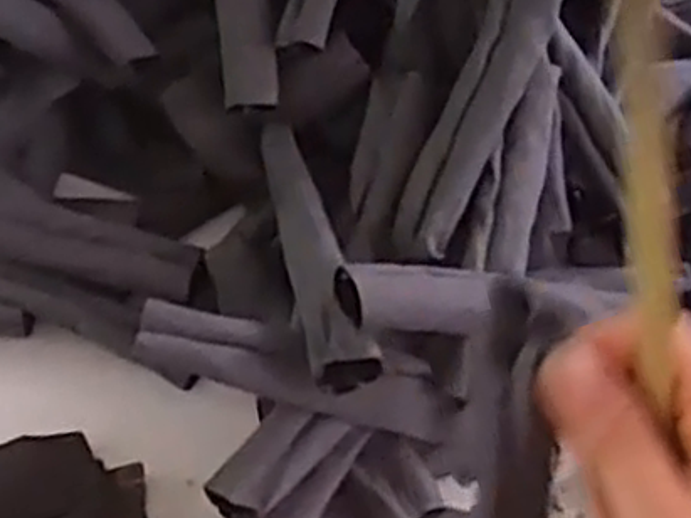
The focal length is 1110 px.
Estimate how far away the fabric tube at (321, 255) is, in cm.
58.2
